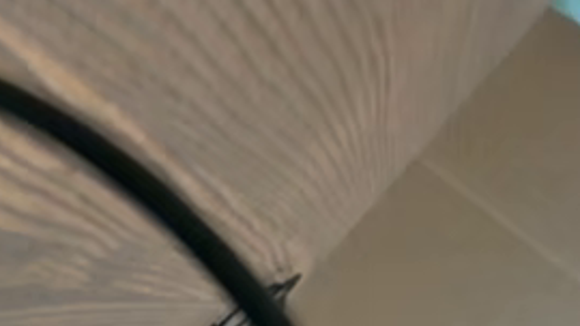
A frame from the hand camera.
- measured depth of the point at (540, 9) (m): 0.78
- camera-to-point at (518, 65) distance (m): 0.83
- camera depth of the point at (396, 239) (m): 0.81
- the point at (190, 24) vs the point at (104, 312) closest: point at (190, 24)
